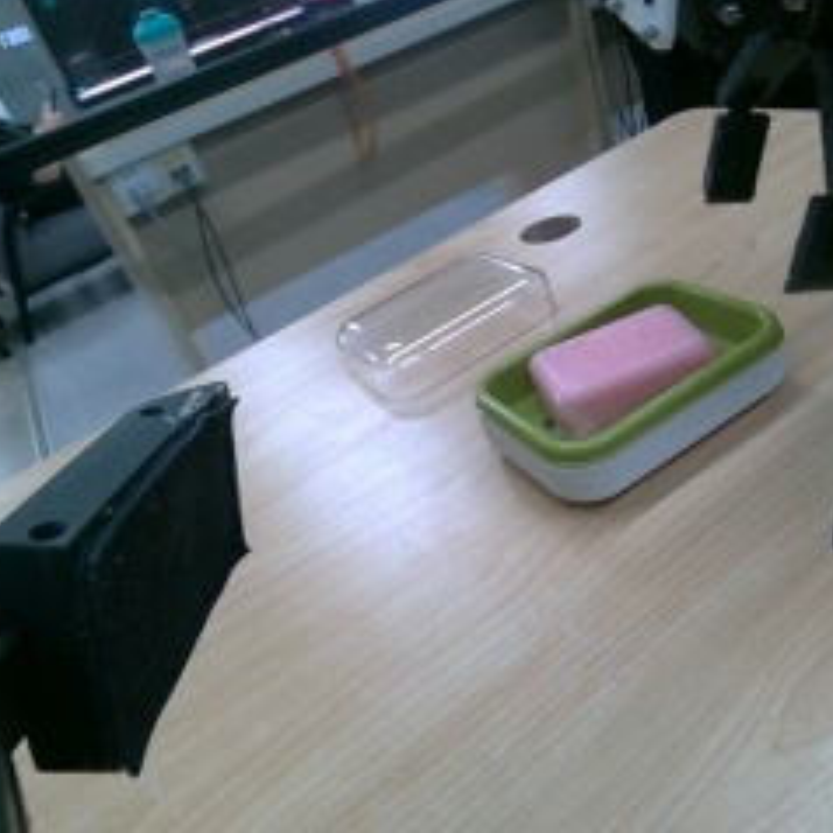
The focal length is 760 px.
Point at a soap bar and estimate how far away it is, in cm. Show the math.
Location: (621, 362)
Endpoints: (547, 401), (694, 328)
Size in the image = √((694 - 547)² + (401 - 328)²) = 164 px
True size ≈ 7.6 cm
Depth = focal length × true size / size in the image = 760 × 7.6 / 164 = 35.2 cm
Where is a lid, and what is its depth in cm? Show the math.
Location: (446, 323)
Endpoints: (353, 374), (537, 272)
Size in the image = √((537 - 353)² + (374 - 272)²) = 210 px
True size ≈ 14.4 cm
Depth = focal length × true size / size in the image = 760 × 14.4 / 210 = 52.1 cm
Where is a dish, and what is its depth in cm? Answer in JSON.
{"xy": [666, 421], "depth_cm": 32.2}
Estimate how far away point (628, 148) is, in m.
0.678
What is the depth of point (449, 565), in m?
0.328
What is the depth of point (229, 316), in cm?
147.9
